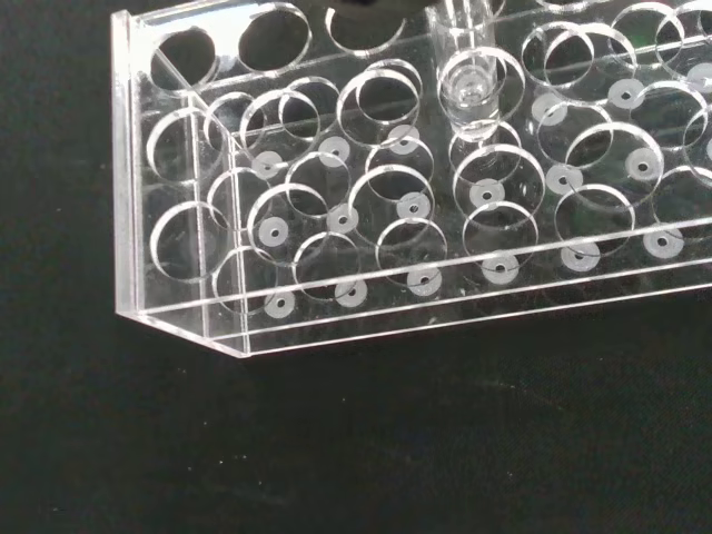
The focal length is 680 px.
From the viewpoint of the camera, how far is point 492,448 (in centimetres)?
20.0

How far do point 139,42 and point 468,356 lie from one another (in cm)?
12.8

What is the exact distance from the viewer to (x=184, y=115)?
189 millimetres

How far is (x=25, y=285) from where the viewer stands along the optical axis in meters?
0.243

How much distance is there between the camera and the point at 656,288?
0.202 metres

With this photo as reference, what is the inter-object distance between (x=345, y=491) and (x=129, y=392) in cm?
7.9

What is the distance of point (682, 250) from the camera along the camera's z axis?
201mm

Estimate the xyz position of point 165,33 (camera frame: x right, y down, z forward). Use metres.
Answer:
(-0.050, -0.061, 0.179)

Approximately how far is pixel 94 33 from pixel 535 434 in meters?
0.218

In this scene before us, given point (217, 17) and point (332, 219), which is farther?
point (332, 219)

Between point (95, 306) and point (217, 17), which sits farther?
point (95, 306)

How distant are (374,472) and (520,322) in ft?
0.208

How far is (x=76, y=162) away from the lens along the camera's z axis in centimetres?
25.2

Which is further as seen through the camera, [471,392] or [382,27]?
[382,27]

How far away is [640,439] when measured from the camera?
0.193m

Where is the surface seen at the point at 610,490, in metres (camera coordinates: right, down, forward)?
(0.070, 0.062, 0.191)

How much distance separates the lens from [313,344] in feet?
0.714
